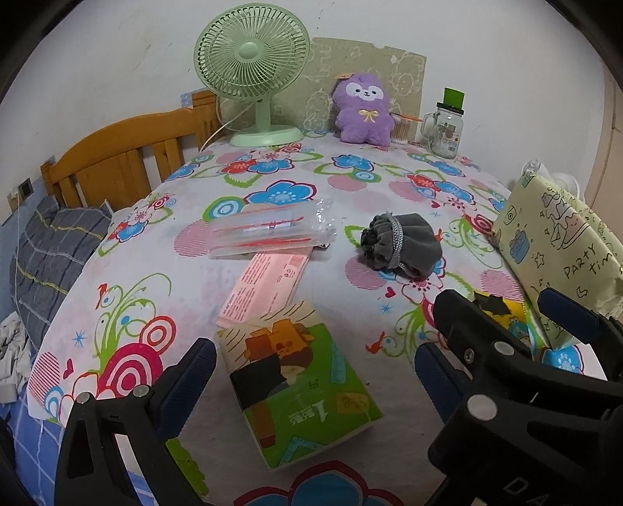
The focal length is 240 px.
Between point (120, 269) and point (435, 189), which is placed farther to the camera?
point (435, 189)

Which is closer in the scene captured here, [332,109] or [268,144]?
[268,144]

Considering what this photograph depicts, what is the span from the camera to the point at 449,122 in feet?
1.40

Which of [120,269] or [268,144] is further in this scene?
[268,144]

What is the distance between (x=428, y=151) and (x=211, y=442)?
2.254ft

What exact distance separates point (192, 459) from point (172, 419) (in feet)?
0.16

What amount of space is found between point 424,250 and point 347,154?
0.33 metres

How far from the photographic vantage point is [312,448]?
0.251 ft

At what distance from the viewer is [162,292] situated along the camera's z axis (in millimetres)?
161

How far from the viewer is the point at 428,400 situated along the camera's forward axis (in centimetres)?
11.1

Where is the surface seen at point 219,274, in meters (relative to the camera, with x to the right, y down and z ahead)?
(-0.074, 0.002, 0.178)

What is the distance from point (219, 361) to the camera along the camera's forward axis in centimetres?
12.6

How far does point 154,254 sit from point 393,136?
1.952 feet

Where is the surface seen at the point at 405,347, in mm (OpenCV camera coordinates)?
(57, 47, 137)

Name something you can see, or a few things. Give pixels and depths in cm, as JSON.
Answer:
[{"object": "yellow cartoon packet", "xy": [502, 311], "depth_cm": 12.5}]

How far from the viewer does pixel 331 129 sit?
0.59 m

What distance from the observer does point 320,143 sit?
472mm

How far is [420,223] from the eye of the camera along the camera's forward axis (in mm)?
178
